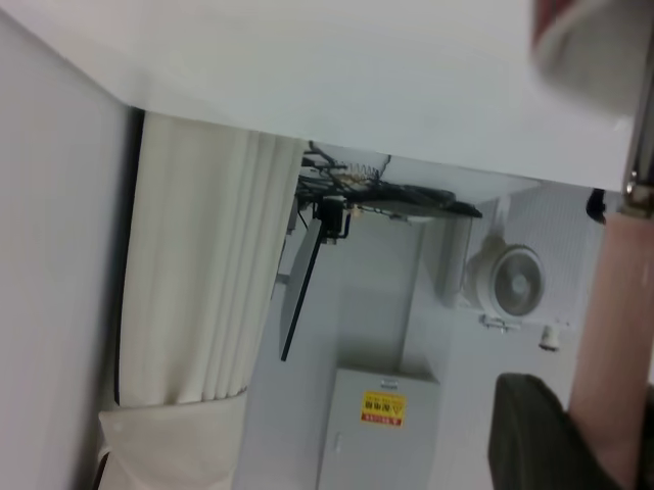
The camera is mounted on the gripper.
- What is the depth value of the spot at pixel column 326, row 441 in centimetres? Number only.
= 244.1
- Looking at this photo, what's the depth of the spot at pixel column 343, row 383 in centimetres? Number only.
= 243.9
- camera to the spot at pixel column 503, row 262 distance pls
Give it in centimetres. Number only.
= 209.6
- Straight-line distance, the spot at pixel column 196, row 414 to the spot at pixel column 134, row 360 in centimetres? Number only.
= 8.8
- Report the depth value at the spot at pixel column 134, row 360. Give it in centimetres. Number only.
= 54.0
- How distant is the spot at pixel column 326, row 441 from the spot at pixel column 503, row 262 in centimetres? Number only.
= 98.4
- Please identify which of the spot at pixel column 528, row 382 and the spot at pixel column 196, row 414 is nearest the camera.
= spot at pixel column 528, row 382
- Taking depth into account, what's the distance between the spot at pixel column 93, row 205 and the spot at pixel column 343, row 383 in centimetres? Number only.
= 206.5
